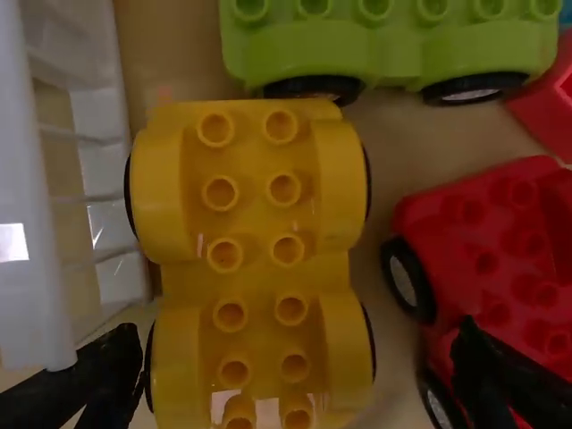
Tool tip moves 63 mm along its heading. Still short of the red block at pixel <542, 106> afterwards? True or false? false
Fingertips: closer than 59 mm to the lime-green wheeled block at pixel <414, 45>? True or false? false
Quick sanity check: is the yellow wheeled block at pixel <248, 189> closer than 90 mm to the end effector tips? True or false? true
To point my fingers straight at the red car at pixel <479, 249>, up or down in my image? up
